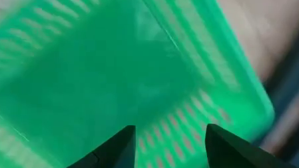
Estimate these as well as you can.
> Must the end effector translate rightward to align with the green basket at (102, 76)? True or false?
False
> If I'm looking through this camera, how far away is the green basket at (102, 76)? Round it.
6 inches
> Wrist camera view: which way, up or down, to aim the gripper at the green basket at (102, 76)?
Up
